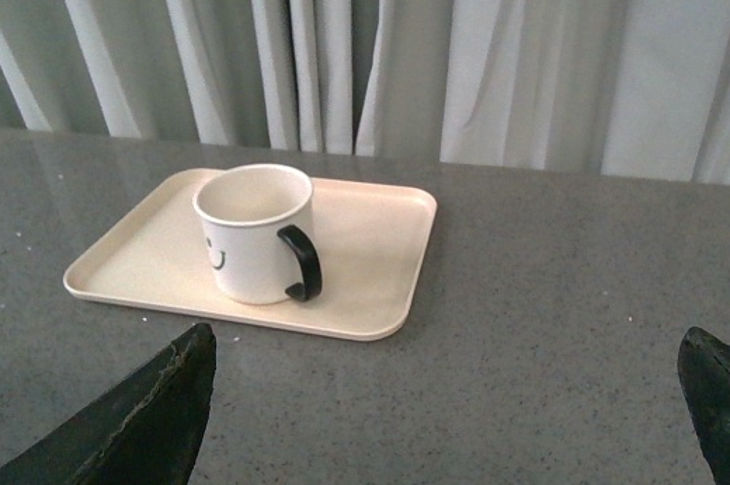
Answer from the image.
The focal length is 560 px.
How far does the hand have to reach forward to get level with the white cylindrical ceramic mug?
Something like 0.360 m.
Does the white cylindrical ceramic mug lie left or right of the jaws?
The answer is left.
